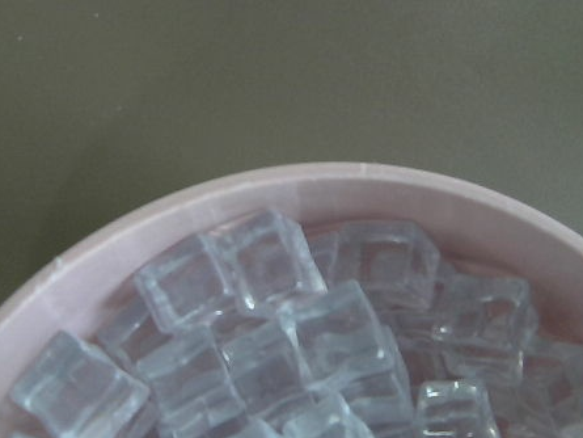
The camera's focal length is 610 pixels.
the spot at pixel (37, 17) z distance from camera: 22.5 cm
the spot at pixel (18, 338) z distance from camera: 14.2 cm
the spot at pixel (240, 95) z distance from camera: 23.2 cm
the spot at pixel (83, 51) z distance from camera: 22.7 cm
